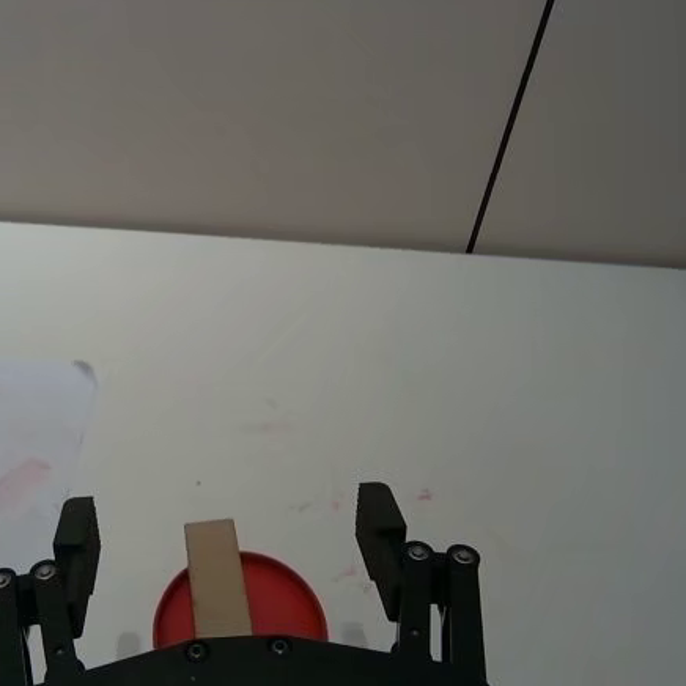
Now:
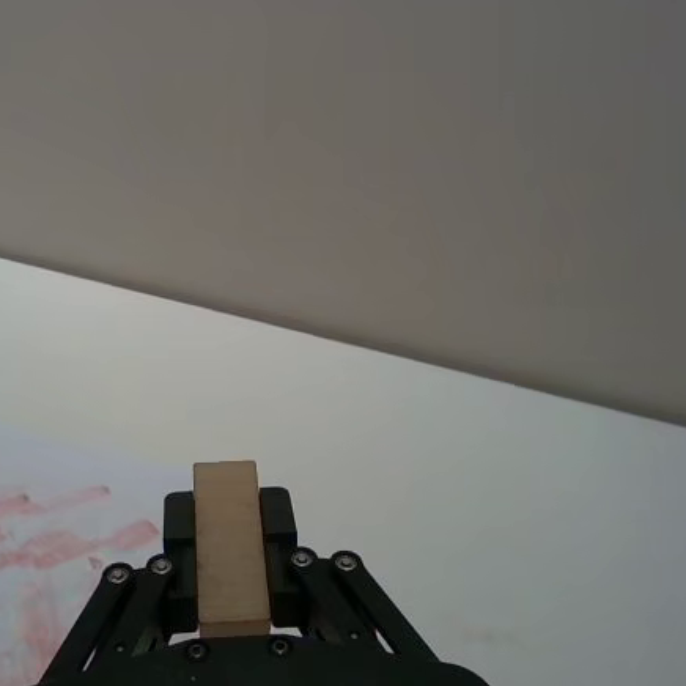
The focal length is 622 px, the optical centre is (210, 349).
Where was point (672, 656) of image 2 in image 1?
[406, 411]
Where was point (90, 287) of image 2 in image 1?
out of view
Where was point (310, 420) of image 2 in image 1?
[112, 296]
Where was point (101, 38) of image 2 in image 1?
out of view
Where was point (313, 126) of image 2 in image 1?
[60, 21]
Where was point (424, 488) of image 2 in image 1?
[213, 331]
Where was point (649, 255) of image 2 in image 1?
[362, 102]
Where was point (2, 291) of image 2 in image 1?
out of view
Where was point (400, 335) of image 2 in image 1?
[187, 214]
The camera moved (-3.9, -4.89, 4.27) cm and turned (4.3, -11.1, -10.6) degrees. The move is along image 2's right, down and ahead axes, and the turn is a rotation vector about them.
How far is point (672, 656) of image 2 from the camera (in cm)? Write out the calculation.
Same point in image 1: (406, 411)
Lens distortion: small
Without the rotation = (406, 411) rotated by (-4.3, 11.1, 10.6) degrees = (531, 516)
Disparity in x = 531 − 672 = -141 px
Pixels from centre = 531 − 210 = 321 px
Depth = (focal length × move right − pixels from centre × move ahead) ÷ disparity = (622 × (-3.9) − 321 × 4.27) ÷ (-141) = (-2425.8 − 1370.67) ÷ (-141) = -3796.47 ÷ (-141) = 26.9 cm
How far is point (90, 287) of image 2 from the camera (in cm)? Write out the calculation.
Same point in image 1: out of view, so can't triangulate
Estimated depth ≈ 45.5 cm
